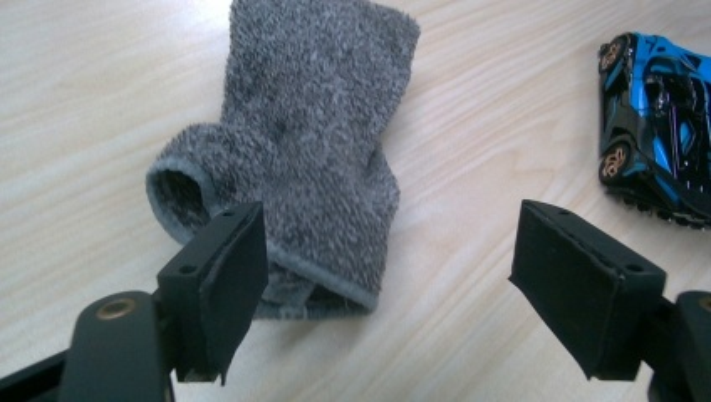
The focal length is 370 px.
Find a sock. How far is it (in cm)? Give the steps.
Pixel: (311, 126)
Edges: (171, 140), (389, 169)
Size in pixels = sqrt((389 - 171)**2 + (169 - 140)**2) = 220 px
Real size ~ 8.6 cm
Depth = focal length * real size / size in pixels = 370 * 8.6 / 220 = 14.5 cm
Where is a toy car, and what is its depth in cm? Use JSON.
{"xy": [663, 118], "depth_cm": 19.4}
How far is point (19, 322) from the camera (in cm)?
13.7
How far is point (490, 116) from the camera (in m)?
0.217
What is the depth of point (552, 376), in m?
0.158
